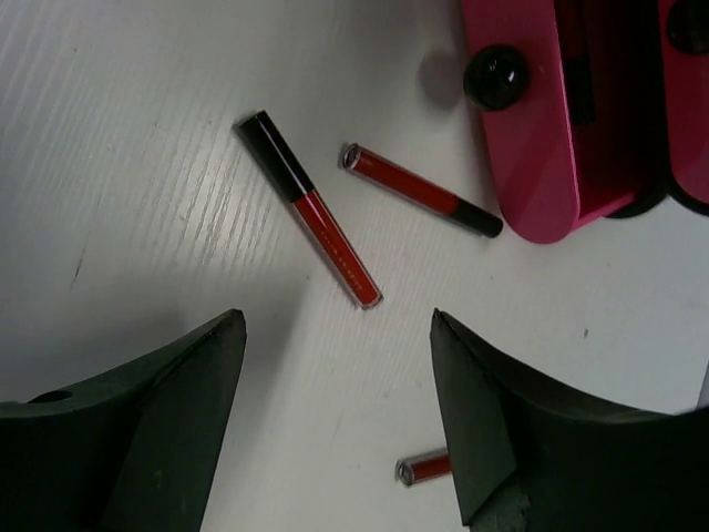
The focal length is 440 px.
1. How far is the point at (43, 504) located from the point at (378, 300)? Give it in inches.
About 6.9 inches apart.
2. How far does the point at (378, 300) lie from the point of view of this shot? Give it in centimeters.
It's 22.3 centimeters away.
